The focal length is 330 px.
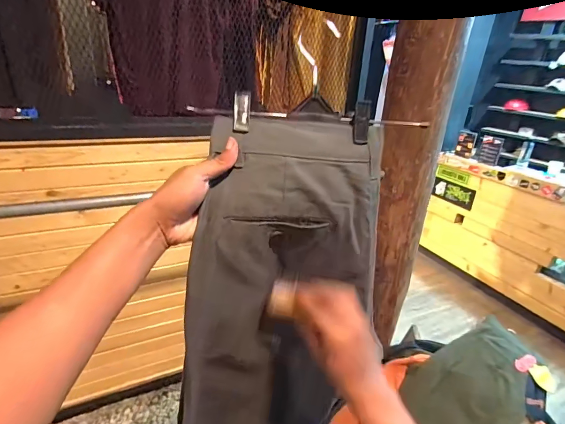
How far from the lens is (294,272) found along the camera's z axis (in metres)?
0.448

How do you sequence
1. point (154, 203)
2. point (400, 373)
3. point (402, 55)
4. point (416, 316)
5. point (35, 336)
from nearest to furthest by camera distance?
point (35, 336), point (154, 203), point (402, 55), point (400, 373), point (416, 316)

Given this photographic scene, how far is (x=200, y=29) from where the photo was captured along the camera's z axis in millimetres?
1100

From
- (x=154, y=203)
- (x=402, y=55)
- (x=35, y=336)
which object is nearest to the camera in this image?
(x=35, y=336)

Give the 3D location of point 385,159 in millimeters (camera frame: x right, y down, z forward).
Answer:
(333, -169, 1079)

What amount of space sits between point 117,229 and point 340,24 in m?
1.308

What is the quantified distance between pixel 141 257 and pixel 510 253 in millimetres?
2741

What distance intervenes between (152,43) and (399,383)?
1.356 m

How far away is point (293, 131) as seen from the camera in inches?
15.91

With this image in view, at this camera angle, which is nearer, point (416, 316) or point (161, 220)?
point (161, 220)

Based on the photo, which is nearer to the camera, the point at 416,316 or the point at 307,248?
the point at 307,248

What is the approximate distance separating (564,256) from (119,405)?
2.788m

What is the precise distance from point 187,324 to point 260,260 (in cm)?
12.2

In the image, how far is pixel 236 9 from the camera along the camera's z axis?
111.1cm

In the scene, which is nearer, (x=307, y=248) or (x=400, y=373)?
(x=307, y=248)

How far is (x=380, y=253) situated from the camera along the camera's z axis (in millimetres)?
1181

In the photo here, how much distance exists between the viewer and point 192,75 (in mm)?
1143

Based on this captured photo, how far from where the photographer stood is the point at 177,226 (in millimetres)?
361

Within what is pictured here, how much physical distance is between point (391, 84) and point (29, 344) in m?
1.032

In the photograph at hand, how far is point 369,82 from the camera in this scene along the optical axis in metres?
1.418

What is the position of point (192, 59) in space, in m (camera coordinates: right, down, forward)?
(-0.302, -0.514, 1.126)

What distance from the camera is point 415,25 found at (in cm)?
92.4

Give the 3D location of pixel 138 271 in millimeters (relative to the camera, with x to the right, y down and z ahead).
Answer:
(-147, 61, 342)
